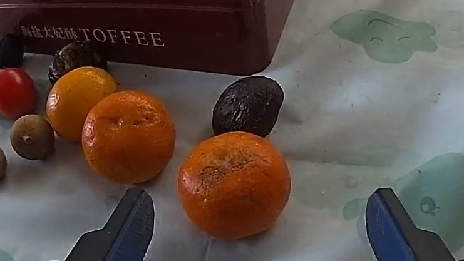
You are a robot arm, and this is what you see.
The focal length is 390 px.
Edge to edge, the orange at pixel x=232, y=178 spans 4.1 cm.
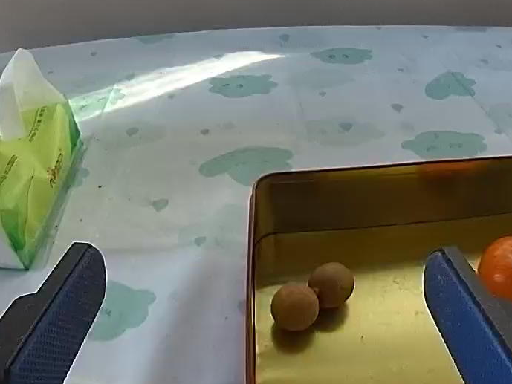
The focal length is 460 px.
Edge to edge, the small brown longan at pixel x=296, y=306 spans 2.3 cm.
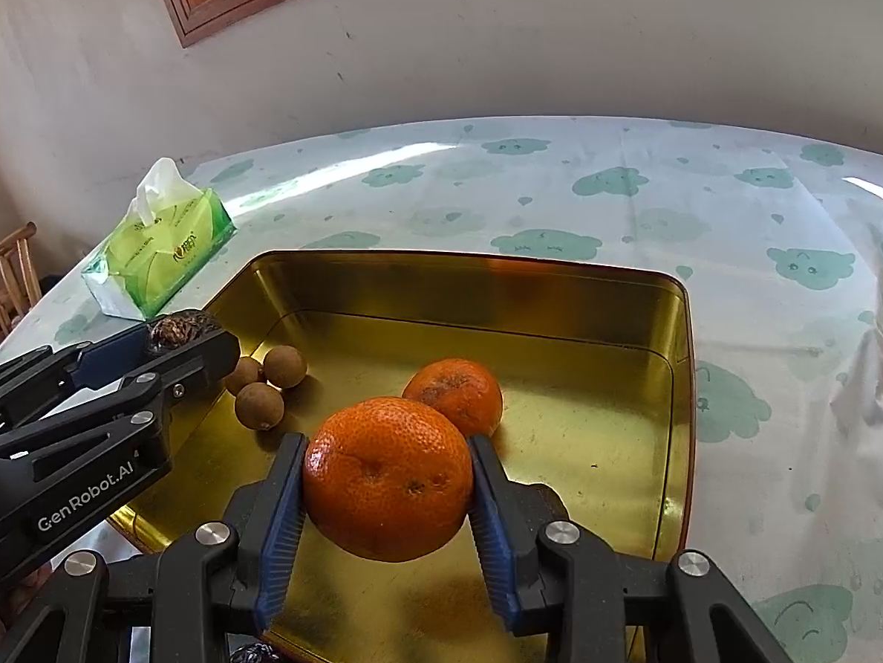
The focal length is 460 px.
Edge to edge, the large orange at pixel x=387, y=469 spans 3.9 cm.
